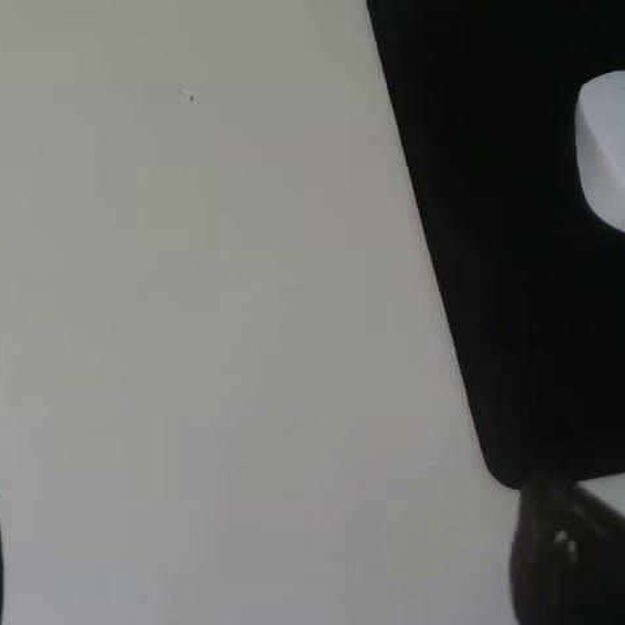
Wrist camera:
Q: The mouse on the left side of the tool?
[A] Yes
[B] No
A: B
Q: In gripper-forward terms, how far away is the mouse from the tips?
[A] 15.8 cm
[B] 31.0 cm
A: B
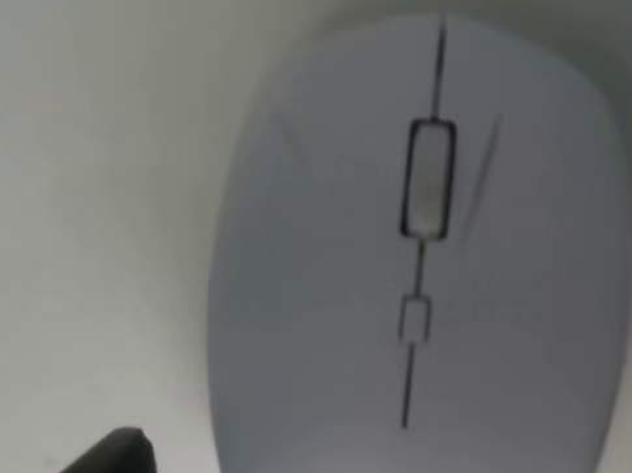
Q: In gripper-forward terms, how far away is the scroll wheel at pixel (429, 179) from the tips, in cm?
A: 0.5 cm
